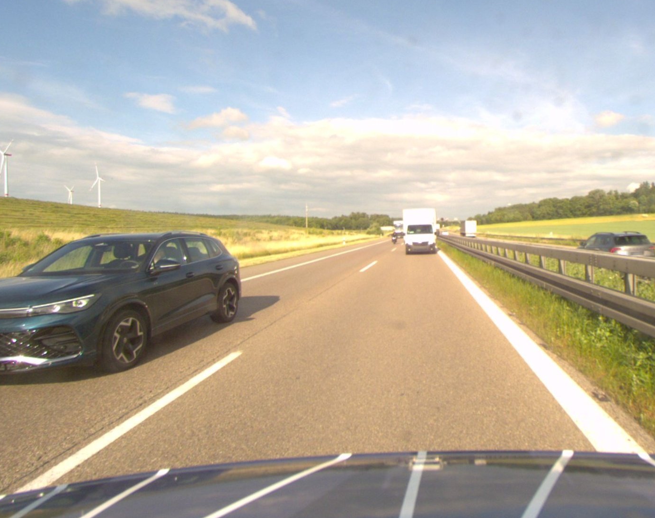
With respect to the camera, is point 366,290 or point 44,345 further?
point 366,290

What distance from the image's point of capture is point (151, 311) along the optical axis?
629 cm

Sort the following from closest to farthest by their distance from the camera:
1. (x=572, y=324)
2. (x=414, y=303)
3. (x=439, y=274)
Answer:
1. (x=572, y=324)
2. (x=414, y=303)
3. (x=439, y=274)

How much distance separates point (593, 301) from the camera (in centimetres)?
489

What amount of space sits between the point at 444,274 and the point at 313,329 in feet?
29.0

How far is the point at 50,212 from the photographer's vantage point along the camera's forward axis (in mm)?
67536

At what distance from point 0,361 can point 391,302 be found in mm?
6753

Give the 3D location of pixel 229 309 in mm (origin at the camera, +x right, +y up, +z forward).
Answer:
(-1613, -882, 8377)

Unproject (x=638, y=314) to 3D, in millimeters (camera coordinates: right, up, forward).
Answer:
(3513, -644, 4262)

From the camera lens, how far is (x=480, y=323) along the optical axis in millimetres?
7330

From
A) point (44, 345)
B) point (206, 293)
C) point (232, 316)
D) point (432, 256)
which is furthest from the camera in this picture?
point (432, 256)

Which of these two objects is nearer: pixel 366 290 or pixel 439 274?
pixel 366 290

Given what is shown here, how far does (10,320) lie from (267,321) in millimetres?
4338

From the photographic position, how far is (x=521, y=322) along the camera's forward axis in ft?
22.6

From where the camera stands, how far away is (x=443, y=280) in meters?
13.8

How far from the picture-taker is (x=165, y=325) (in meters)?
6.49

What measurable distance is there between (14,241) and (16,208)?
33.1 meters

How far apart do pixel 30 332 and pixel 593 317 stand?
6.20 meters

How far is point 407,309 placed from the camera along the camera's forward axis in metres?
8.77

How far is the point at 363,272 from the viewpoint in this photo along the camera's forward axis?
18.0 metres

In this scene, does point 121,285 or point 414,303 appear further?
point 414,303

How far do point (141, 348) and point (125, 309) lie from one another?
1.92 feet

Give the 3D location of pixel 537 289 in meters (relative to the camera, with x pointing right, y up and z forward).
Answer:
(4.01, -0.60, 7.58)
